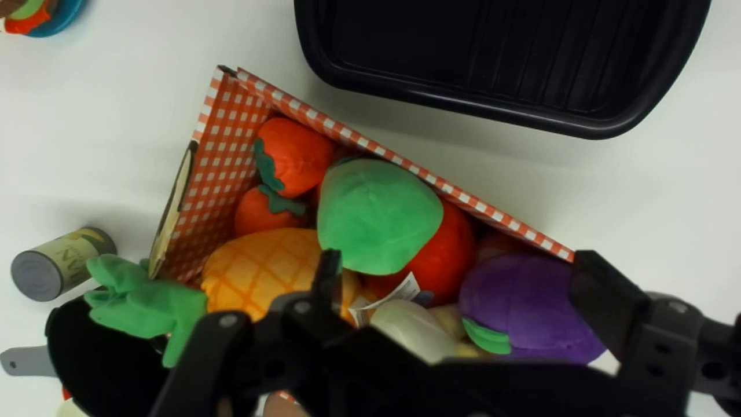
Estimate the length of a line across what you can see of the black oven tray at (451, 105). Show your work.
True size ≈ 24.0 cm
Edge pixels: (312, 70), (682, 70)
Size in pixels = 682 − 312 = 370 px
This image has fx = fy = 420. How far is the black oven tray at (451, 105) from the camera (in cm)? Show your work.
Depth = focal length × true size ÷ size in pixels = 420 × 24.0 ÷ 370 = 27.2 cm
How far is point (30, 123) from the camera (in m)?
0.36
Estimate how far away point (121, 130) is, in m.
0.35
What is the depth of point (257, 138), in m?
0.29
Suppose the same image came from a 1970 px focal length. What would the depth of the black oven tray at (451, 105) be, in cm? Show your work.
Depth = focal length × true size ÷ size in pixels = 1970 × 24.0 ÷ 370 = 127.8 cm
